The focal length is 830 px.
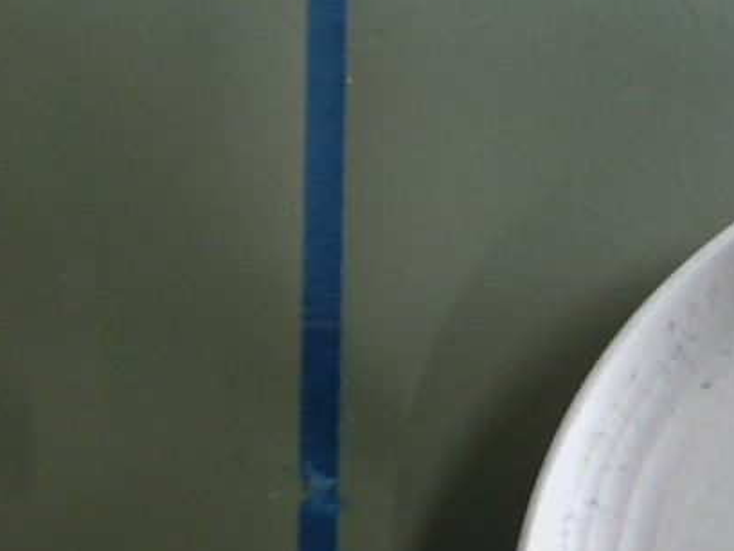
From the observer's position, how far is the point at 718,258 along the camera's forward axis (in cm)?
18.4

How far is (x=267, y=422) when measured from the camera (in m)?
0.217

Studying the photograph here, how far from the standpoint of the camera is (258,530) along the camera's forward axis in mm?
218

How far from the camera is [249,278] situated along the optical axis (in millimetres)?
216

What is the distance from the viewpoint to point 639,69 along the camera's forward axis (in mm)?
210

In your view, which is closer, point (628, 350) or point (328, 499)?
point (628, 350)

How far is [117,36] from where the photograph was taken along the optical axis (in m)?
0.214

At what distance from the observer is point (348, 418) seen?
0.711 ft

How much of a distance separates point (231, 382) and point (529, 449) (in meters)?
0.079

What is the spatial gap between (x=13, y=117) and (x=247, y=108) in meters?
0.058

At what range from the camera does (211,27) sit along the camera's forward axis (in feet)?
0.698

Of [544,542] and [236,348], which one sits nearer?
[544,542]

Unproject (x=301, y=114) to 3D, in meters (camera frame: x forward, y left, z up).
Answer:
(0.213, 0.017, 0.041)

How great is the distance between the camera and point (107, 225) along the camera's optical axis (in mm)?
216

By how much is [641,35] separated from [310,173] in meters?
0.092

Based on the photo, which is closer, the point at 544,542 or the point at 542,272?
the point at 544,542

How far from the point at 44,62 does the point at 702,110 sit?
16.8 cm

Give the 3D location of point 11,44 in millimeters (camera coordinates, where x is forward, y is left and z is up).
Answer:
(215, 89, 58)

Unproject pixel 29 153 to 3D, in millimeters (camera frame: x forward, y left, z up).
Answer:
(216, 84, 31)

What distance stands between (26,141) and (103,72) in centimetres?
2.6

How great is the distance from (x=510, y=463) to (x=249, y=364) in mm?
72
